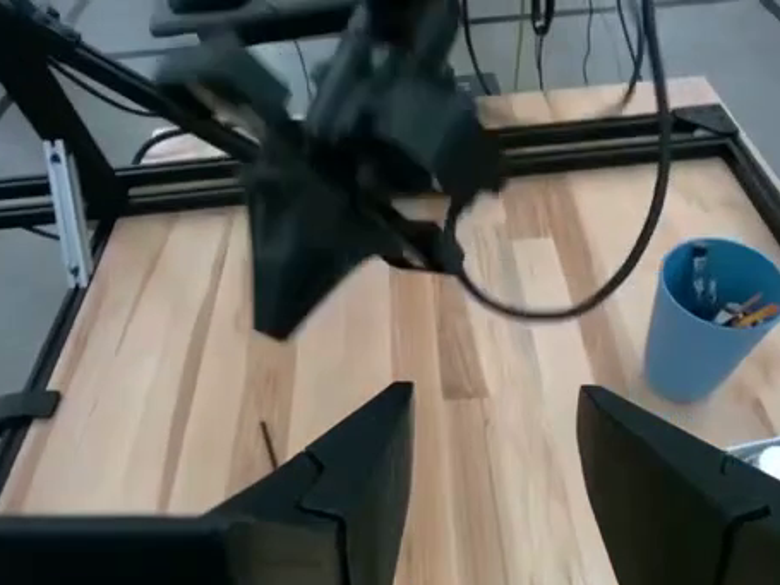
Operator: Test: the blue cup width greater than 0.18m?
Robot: No
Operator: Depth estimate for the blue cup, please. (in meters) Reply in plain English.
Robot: The estimated depth of the blue cup from the camera is 0.394m.
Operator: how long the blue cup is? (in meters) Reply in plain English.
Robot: Taking its longest dimension, the blue cup measures about 0.125m.
